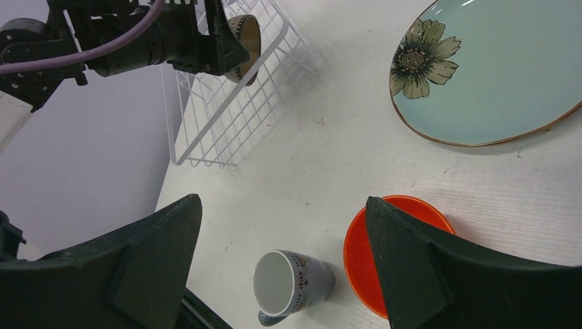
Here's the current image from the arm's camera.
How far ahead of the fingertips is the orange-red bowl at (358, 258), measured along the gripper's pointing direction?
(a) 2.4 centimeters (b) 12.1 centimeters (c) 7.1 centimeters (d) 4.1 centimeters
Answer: d
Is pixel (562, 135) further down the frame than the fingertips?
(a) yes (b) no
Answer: b
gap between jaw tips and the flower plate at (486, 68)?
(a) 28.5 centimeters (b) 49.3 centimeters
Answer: a
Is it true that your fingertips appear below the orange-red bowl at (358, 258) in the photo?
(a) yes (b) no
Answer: b
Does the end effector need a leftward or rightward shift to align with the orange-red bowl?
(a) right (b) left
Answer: a
